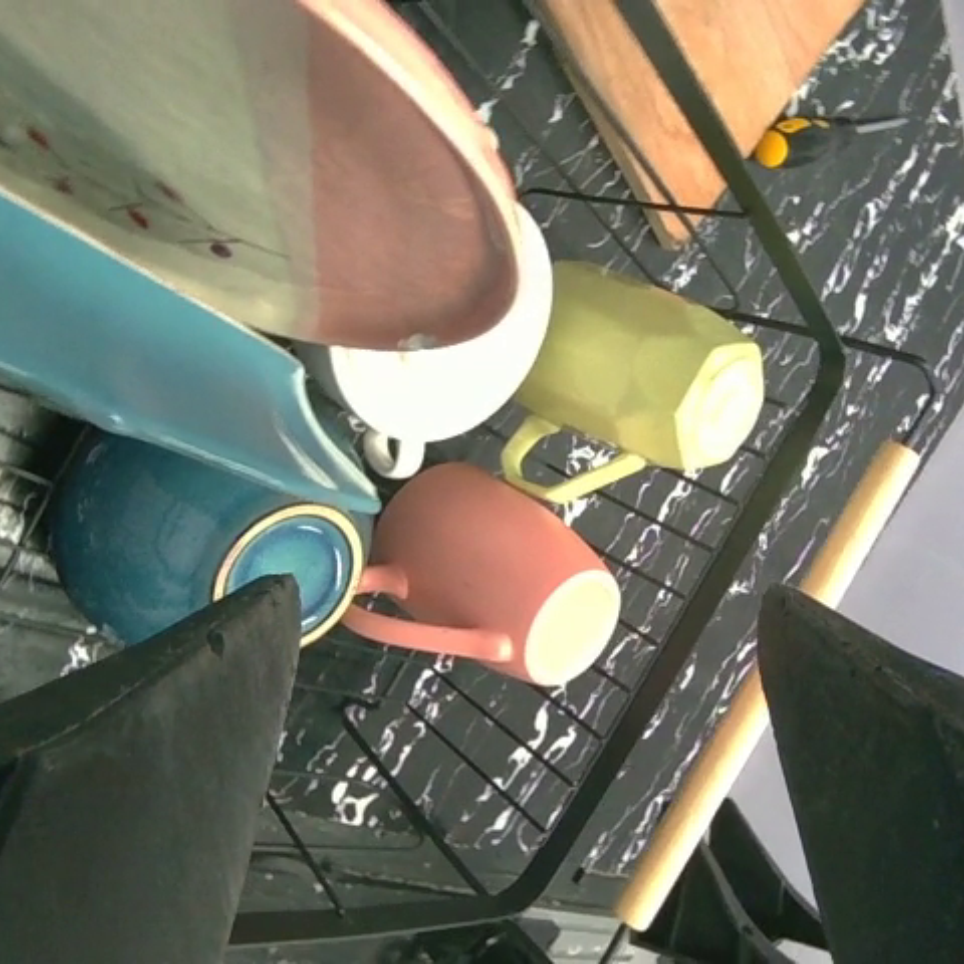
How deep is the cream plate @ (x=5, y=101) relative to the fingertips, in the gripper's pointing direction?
13.7 cm
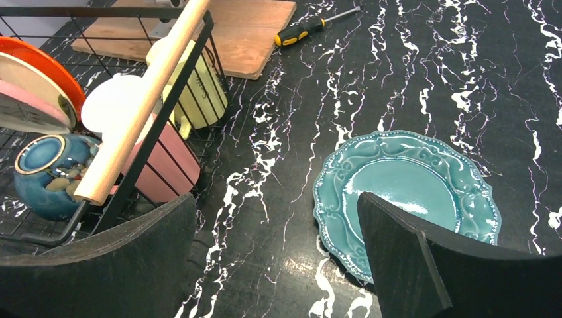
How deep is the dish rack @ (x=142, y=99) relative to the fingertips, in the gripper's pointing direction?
10.1 cm
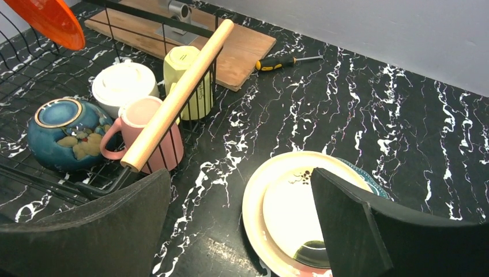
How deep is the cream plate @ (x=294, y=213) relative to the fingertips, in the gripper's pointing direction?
7.3 cm
